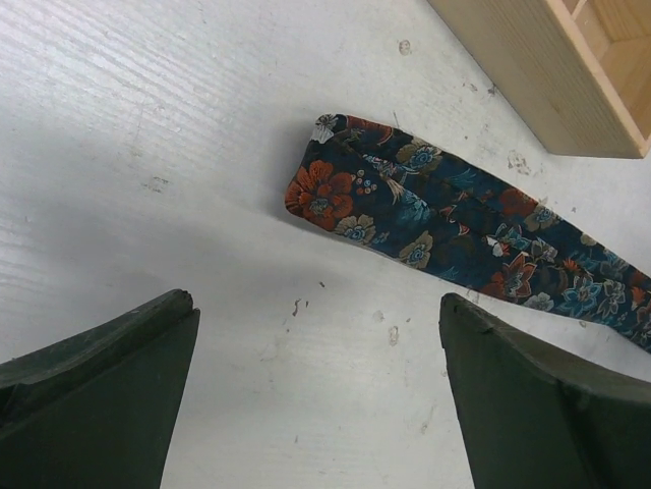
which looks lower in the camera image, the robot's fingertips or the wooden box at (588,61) The robot's fingertips.
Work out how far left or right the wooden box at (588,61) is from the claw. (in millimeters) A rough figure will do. 114 mm to the right.
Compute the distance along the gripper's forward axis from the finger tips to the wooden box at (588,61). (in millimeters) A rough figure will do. 99 mm.
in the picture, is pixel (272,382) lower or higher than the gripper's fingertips Lower.
